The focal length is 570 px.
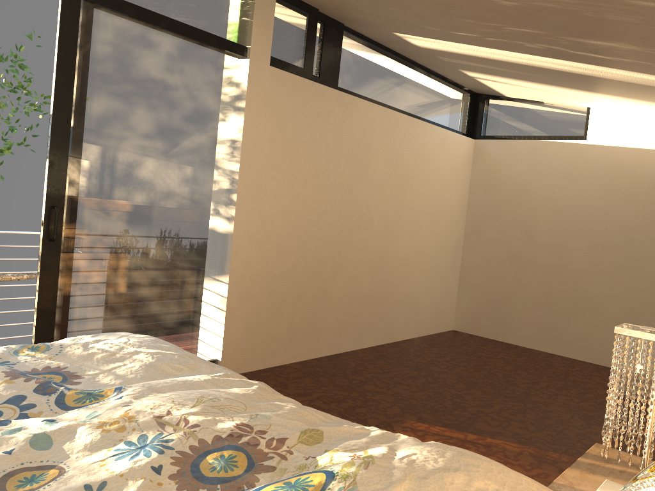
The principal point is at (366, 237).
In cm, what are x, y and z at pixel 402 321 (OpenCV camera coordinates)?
(32, 76, 510)

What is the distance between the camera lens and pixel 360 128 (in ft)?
14.2

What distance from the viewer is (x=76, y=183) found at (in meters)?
2.74

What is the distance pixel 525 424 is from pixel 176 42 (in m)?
2.90

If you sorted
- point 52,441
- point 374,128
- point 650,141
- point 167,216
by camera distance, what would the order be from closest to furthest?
point 52,441 < point 167,216 < point 374,128 < point 650,141

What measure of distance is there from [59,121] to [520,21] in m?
2.40

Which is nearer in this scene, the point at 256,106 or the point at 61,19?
the point at 61,19

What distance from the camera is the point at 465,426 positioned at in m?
3.14

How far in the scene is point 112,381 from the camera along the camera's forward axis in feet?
5.25

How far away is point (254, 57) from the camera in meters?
3.46

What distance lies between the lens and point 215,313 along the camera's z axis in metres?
3.48

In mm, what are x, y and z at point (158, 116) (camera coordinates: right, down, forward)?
(-1119, -652, 3043)

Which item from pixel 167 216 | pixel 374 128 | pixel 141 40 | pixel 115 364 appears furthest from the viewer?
pixel 374 128

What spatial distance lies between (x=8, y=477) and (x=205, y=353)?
8.05 feet

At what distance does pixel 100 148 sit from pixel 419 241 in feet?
9.90

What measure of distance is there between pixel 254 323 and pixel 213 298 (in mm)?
369

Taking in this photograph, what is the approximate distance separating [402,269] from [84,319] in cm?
277

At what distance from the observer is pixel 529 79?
4566 millimetres

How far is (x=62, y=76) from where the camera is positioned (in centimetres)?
263

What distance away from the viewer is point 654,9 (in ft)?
8.06

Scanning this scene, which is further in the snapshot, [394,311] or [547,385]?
[394,311]

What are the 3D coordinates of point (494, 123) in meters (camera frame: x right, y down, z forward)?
(1.29, -1.16, 5.76)
